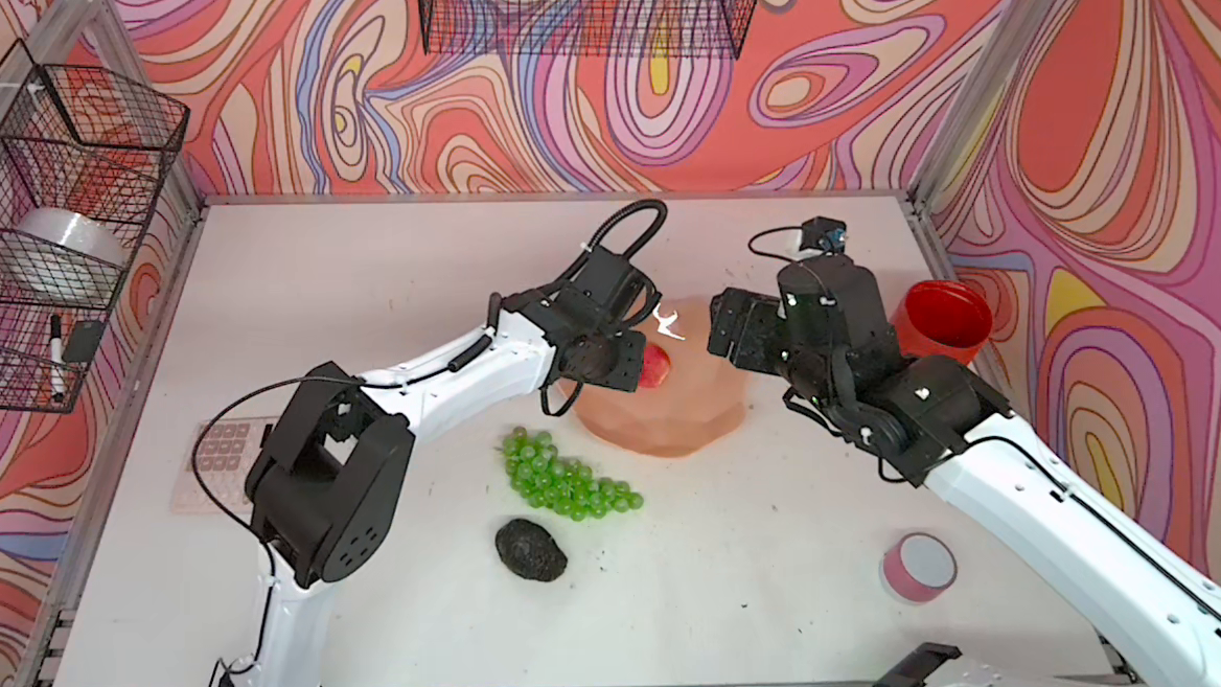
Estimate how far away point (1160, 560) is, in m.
0.44
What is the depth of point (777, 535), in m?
0.90
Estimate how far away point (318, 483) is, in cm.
52.4
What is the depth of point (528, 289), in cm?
71.4
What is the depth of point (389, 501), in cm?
53.3
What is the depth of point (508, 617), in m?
0.84
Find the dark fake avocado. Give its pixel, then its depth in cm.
(523, 544), 82.8 cm
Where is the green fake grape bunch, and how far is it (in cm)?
(536, 471), 87.8 cm
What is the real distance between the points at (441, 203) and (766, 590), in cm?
75.1
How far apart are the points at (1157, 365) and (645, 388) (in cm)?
54.8
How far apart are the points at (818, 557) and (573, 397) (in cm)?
34.4
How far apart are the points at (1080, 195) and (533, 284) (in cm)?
70.0
